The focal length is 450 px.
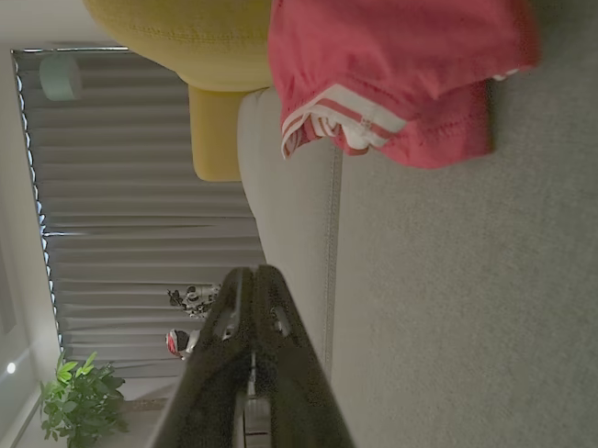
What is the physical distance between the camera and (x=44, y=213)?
3671 millimetres

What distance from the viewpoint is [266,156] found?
123.6 cm

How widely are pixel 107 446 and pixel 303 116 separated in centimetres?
371.6

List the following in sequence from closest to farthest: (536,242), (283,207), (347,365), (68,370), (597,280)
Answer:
(597,280) < (536,242) < (347,365) < (283,207) < (68,370)

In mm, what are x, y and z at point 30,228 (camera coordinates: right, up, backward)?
(-2274, -31, -3617)

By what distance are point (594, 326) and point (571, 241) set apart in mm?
28

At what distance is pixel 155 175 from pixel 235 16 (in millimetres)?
3480

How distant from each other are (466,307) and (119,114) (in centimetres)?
387.3

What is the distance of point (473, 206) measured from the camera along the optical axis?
20.9 centimetres

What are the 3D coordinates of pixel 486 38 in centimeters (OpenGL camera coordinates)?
(6.0, 6.0, -15.6)

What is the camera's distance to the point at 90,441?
3251 millimetres

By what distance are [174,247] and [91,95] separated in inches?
56.82

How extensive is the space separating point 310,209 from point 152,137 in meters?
3.326

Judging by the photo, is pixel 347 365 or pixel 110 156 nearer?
pixel 347 365

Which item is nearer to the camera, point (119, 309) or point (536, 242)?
point (536, 242)

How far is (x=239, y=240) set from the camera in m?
4.080

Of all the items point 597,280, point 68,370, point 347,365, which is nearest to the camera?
point 597,280

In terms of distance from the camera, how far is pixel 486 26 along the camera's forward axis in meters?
0.155

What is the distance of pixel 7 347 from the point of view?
352.4cm

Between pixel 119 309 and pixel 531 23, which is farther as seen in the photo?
pixel 119 309

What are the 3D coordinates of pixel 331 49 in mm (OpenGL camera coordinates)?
(14, 80, -214)

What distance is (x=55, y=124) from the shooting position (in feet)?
11.619

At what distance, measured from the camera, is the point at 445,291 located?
9.09 inches
